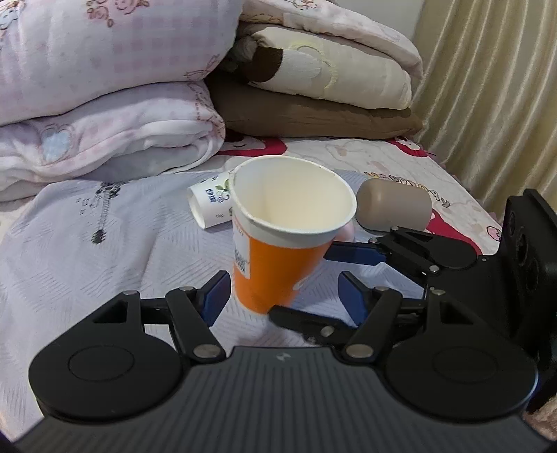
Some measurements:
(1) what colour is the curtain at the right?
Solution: The curtain is beige.
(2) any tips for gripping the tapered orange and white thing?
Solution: Close the jaws gently around its sides and keep it upright, since it narrows toward the bottom.
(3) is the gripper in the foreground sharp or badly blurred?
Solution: Fairly sharp
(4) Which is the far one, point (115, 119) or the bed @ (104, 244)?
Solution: point (115, 119)
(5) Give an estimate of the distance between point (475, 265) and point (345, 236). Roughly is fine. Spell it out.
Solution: sixteen centimetres
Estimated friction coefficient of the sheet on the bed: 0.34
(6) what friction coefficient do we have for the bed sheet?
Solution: 0.34
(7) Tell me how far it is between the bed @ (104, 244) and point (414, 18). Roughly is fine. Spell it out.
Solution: one hundred fifty-three centimetres
